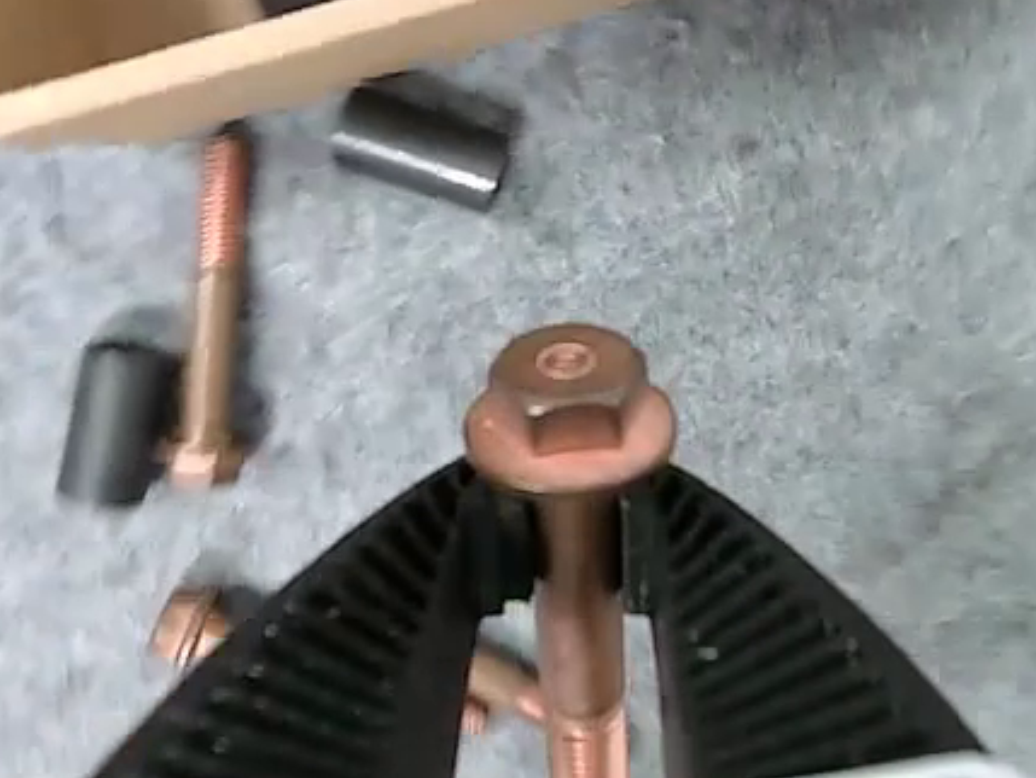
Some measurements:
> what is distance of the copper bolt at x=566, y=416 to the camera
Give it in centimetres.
11.4 cm
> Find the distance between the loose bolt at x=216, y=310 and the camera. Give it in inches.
9.2 in
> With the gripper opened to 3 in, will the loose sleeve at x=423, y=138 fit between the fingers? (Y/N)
Y
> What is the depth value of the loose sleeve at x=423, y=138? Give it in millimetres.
225 mm
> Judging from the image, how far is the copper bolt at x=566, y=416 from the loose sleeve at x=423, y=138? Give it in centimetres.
12.5 cm
